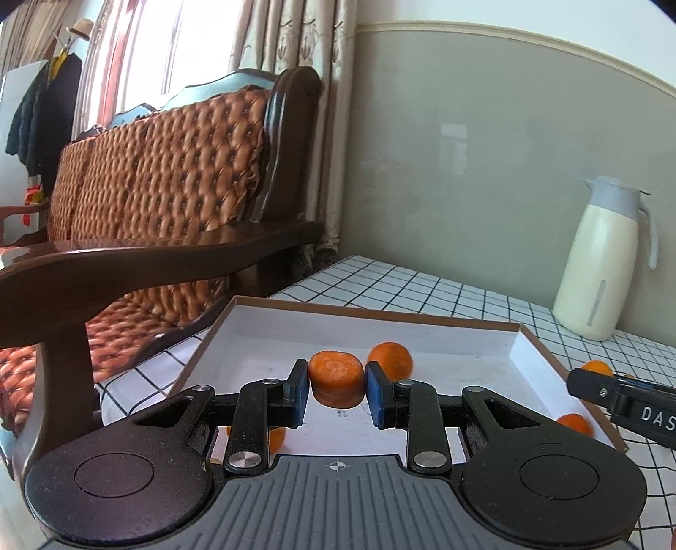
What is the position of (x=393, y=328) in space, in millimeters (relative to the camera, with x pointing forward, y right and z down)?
(325, 58, 38)

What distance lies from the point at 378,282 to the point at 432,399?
17.95 inches

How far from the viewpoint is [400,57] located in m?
0.532

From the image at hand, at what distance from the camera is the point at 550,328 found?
43.5 centimetres

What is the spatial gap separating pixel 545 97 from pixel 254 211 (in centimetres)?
61.7

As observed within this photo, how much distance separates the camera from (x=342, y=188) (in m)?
0.661

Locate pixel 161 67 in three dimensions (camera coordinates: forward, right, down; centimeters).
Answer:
(94.6, -76.4, -97.2)

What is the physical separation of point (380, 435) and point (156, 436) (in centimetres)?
19.2

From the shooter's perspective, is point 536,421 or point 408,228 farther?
point 408,228

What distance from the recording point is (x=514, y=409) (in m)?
0.078

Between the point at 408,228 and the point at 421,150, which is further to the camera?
the point at 408,228

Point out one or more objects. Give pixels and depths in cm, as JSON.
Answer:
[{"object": "white tray", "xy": [465, 351], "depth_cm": 33.3}, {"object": "wooden sofa", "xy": [169, 191], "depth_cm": 62.6}, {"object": "orange carrot chunk", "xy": [336, 377], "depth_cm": 13.0}]

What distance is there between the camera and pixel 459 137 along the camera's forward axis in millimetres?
541

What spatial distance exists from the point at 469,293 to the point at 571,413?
0.357 m

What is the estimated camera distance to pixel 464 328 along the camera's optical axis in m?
0.325

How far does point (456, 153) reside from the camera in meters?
0.554

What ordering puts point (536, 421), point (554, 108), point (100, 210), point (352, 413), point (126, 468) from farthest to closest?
point (100, 210)
point (554, 108)
point (352, 413)
point (536, 421)
point (126, 468)

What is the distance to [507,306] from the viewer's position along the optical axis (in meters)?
0.500
